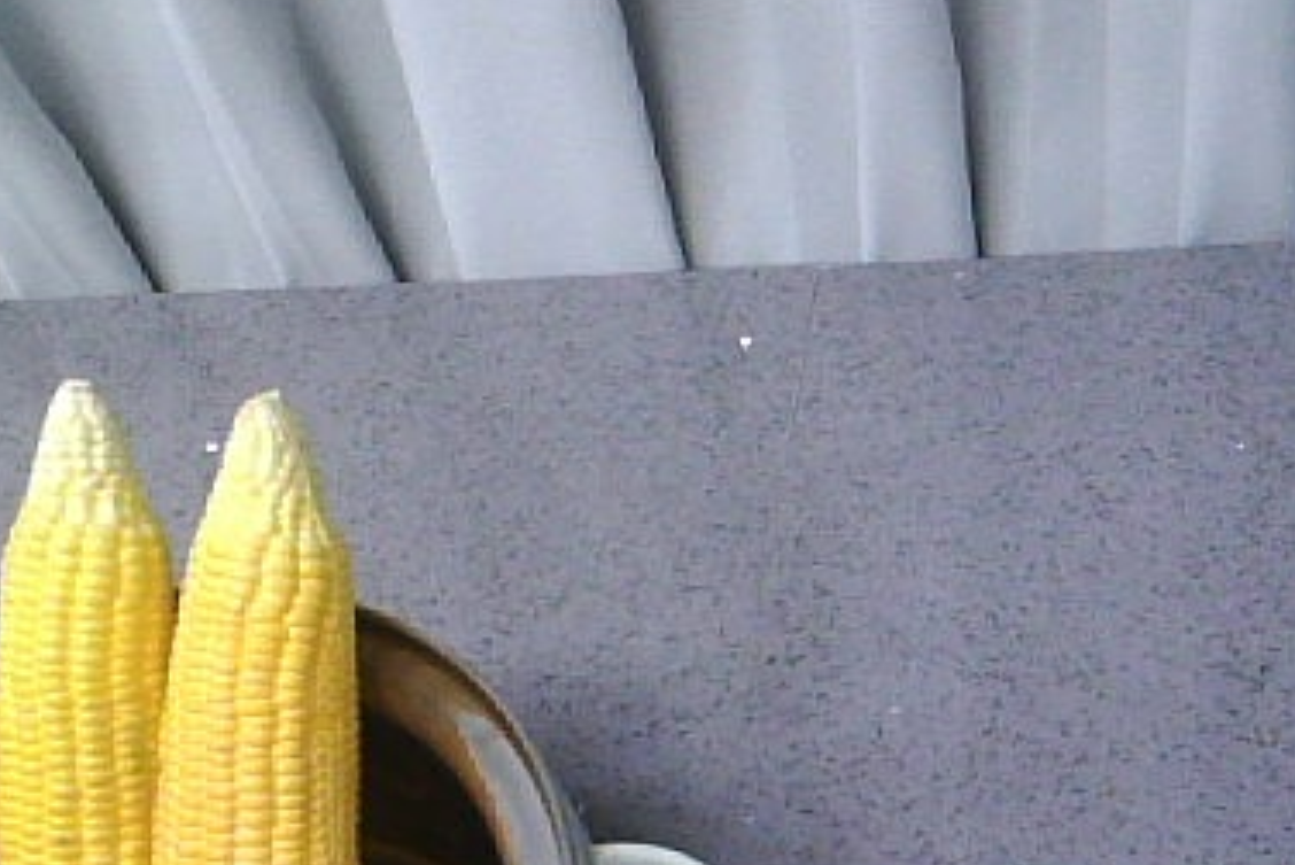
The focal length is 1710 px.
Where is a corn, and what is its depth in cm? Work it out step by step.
Position in the image: (260, 773)
Endpoints: (160, 771), (356, 771)
Span in pixels = 356 - 160 = 196 px
Real span ~ 4.5 cm
Distance from the camera = focal length * real span / span in pixels = 1710 * 4.5 / 196 = 39.3 cm
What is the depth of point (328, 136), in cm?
70.1
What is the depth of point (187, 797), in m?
0.399
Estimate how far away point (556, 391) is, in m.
0.686
